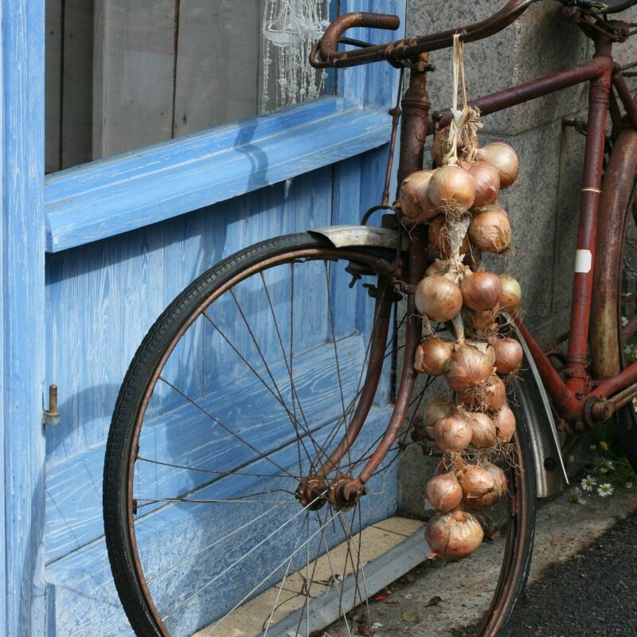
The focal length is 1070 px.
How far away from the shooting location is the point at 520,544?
2812 millimetres

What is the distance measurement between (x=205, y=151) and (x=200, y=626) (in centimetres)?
132

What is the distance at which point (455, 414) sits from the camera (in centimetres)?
241

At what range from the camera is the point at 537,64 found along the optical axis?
131 inches

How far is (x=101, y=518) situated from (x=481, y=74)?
175cm

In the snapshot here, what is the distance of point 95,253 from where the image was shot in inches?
103

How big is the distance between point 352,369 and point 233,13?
3.93 ft

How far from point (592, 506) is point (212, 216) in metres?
1.85

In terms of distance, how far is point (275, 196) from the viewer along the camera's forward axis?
316 cm

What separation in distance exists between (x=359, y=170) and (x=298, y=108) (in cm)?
37

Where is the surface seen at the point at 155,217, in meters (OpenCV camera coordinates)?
(-0.40, -0.25, 2.64)

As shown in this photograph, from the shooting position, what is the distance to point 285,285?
3.27 meters

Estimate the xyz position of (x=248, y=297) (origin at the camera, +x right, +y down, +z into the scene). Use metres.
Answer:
(-0.21, -0.06, 3.15)

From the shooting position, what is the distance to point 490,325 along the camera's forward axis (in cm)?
243

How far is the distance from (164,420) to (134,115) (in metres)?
0.82

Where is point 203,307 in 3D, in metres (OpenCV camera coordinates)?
(-0.24, -0.02, 2.26)

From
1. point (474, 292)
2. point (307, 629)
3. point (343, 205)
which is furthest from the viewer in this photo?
point (343, 205)

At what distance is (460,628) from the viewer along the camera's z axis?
3084 millimetres

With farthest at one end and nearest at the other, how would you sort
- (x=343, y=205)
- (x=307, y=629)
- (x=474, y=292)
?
1. (x=343, y=205)
2. (x=307, y=629)
3. (x=474, y=292)

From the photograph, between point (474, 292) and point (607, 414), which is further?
point (607, 414)

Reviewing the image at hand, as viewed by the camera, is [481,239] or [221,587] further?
[221,587]

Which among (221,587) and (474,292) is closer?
(474,292)

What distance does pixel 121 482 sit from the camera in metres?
2.16
